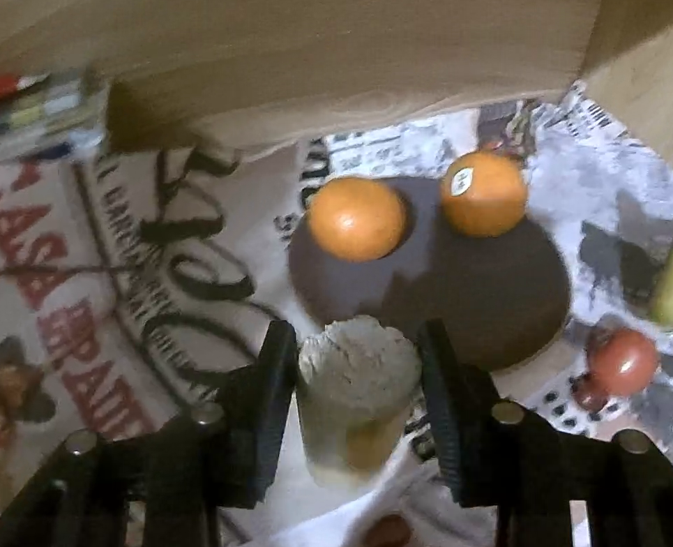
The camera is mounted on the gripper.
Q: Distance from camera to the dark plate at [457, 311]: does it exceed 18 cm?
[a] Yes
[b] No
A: [a]
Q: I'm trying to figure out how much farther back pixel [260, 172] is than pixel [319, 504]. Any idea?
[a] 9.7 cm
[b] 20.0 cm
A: [a]
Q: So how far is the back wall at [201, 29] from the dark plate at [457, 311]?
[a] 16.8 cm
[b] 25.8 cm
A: [b]
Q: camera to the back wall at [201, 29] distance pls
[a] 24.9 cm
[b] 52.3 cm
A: [a]
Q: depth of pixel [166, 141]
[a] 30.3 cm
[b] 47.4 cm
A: [a]
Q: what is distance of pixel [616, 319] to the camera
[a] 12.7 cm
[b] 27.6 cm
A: [b]
